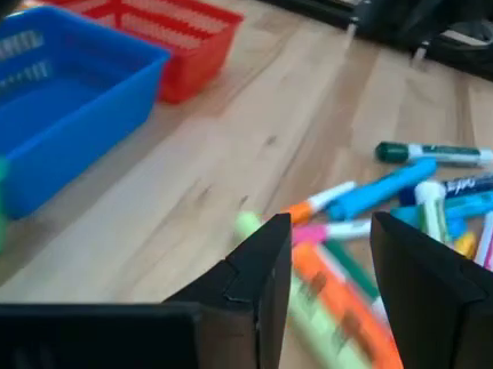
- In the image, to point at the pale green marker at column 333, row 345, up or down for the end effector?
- down
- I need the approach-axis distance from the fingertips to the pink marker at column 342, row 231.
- 12.1 cm
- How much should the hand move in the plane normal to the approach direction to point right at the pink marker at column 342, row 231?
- 1.7 cm to the right; 6.9 cm down
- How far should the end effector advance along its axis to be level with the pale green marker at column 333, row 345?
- 4.3 cm
